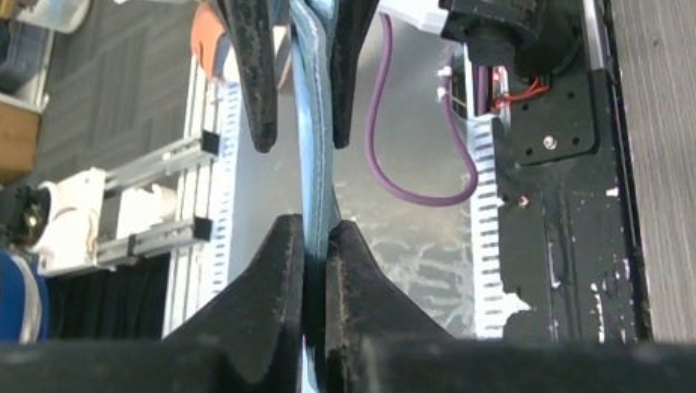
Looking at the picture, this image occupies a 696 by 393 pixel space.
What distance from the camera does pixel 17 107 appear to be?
3.489 m

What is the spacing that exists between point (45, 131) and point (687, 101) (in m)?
3.572

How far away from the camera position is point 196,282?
826 mm

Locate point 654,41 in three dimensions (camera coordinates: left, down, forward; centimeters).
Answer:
(-23.4, -11.9, 49.6)

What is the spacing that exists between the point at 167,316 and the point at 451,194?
1.466 feet

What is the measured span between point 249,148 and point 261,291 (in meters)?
0.726

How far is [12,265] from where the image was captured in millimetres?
985

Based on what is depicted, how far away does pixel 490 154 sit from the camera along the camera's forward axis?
0.571 metres

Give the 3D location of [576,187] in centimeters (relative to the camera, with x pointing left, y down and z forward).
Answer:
(-17.7, -0.8, 51.3)

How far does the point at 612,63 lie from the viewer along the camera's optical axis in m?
0.525

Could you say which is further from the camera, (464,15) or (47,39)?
(47,39)

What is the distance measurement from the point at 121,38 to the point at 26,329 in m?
2.405

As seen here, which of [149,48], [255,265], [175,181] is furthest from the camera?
[149,48]

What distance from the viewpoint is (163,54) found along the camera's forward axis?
2.741 m

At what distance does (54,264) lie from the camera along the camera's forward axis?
1004 millimetres

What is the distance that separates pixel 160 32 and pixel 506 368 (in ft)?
9.779

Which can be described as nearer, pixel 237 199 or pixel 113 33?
pixel 237 199

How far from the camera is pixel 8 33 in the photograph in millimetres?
3548

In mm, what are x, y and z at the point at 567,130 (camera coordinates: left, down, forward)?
(-174, -53, 520)

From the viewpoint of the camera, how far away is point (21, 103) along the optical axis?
351.7 centimetres

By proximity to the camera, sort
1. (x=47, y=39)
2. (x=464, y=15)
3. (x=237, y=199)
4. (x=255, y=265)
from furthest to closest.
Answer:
(x=47, y=39) → (x=237, y=199) → (x=464, y=15) → (x=255, y=265)

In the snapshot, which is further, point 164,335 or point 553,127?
point 164,335

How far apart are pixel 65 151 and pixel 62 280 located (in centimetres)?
240.4
